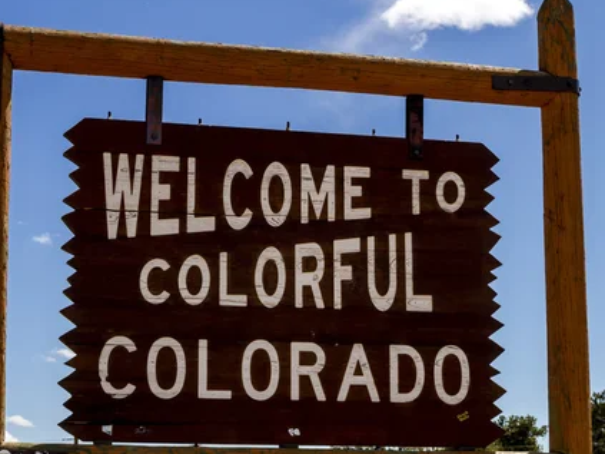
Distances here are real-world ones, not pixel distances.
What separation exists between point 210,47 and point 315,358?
86.7 inches

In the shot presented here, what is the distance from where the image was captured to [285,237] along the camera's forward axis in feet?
21.8

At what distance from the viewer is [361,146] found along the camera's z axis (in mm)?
6928

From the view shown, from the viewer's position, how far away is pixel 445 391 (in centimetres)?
674

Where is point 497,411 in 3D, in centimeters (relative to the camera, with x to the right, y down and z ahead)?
(131, 124, 680)

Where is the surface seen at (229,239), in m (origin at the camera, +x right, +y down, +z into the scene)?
(-0.48, 0.08, 6.59)

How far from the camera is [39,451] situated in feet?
19.9

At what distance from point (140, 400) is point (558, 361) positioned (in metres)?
2.84

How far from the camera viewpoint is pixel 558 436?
271 inches

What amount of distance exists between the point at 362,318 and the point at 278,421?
0.88 meters

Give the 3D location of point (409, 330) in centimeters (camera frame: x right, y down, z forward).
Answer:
(72, 69, 676)

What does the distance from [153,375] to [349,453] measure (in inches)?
53.3

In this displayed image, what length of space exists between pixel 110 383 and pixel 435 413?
7.04ft

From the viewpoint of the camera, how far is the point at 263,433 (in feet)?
21.1

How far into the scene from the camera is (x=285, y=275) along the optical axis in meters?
6.64

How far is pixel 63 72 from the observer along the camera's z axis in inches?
268

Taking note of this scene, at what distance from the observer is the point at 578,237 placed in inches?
278

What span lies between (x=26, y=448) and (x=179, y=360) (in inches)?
43.1
